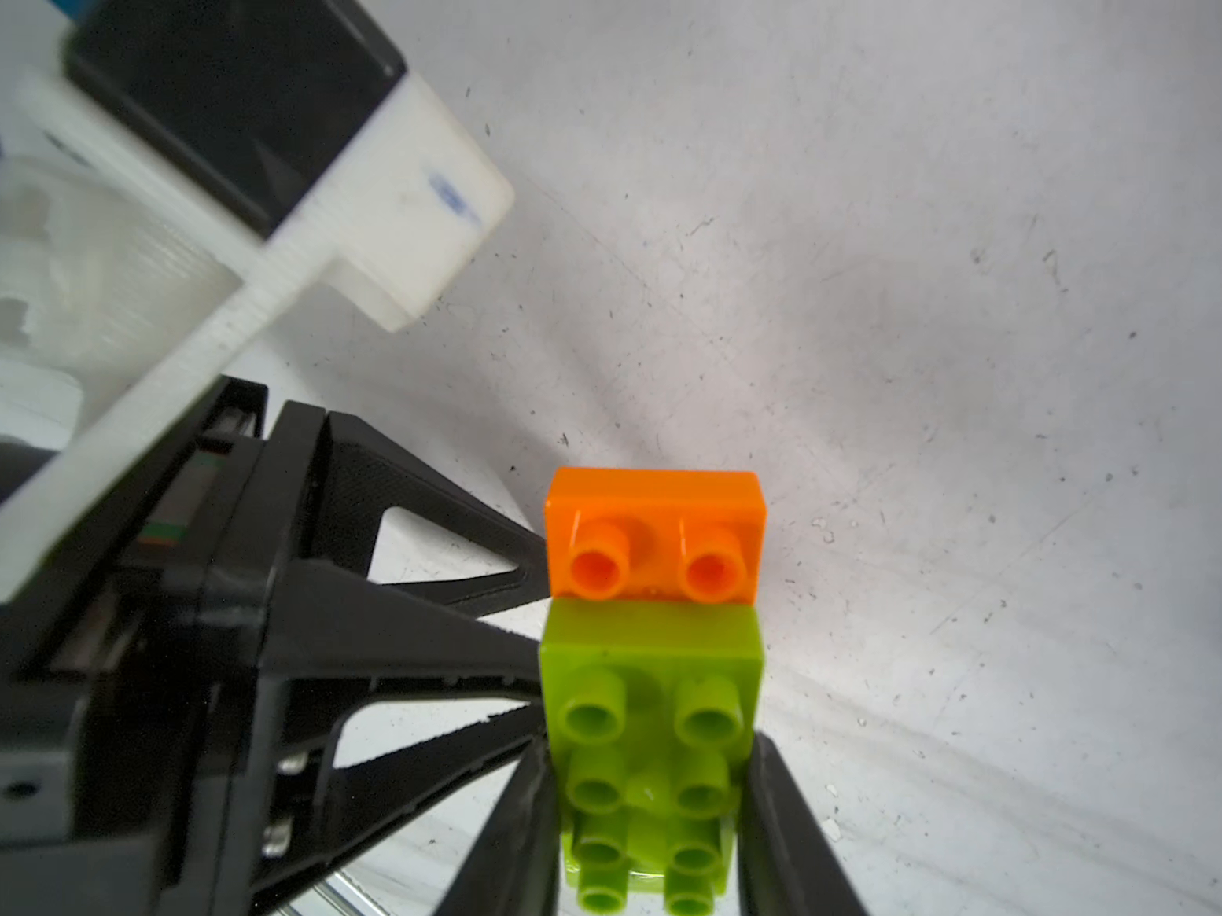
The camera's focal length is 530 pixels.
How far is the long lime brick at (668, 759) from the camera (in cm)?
8.5
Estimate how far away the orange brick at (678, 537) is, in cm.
8.1
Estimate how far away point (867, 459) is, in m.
0.152
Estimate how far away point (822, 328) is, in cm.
14.5
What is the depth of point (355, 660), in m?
0.084
